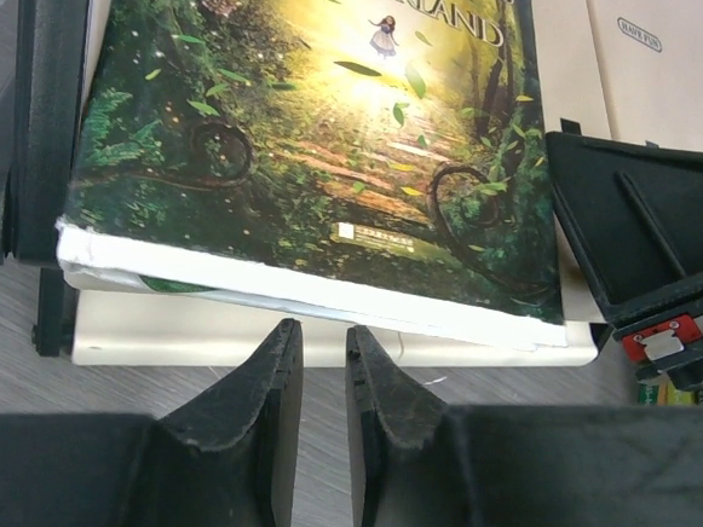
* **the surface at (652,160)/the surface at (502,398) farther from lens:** the surface at (502,398)
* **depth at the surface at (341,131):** 15.0 cm
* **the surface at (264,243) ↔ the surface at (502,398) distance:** 40.2 cm
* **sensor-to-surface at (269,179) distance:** 13.5 cm
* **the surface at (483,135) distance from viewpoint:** 17.9 cm
